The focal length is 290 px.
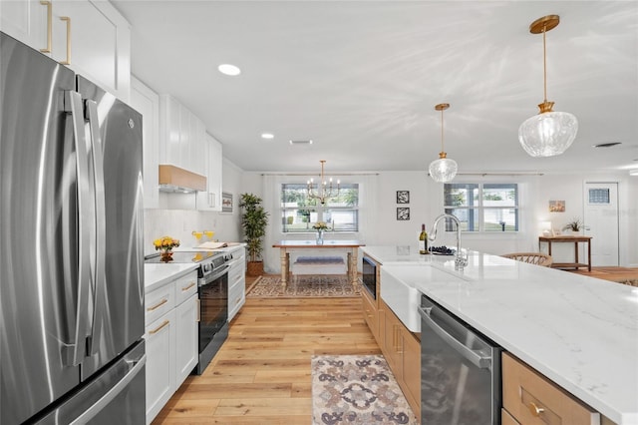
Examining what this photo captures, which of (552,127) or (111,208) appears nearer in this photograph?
(111,208)

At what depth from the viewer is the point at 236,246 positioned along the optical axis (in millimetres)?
3654

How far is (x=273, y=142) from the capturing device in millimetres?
4039

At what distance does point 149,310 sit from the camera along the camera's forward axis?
1.60 m

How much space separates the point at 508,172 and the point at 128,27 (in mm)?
7752

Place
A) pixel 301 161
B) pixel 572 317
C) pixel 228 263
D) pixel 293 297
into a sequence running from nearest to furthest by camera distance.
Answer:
pixel 572 317
pixel 228 263
pixel 293 297
pixel 301 161

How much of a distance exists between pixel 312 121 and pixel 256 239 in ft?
12.0

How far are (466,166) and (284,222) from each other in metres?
4.21

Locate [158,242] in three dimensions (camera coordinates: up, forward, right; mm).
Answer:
(-253, 2396, -1342)

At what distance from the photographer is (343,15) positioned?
1502 millimetres

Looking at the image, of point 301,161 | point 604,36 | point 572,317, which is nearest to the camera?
point 572,317

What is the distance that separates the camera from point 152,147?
2344 mm

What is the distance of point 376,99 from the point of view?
2.61 meters

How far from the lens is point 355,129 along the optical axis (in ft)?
11.5

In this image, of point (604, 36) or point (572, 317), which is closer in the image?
point (572, 317)

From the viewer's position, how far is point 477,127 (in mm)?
3449

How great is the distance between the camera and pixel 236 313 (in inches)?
145

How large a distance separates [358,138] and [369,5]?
8.13ft

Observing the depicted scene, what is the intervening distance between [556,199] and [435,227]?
713cm

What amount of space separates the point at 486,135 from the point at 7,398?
4519mm

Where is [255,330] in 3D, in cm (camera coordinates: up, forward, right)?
(-133, 324, -71)

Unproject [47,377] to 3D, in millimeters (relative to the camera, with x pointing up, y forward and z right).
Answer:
(-473, 823, -778)
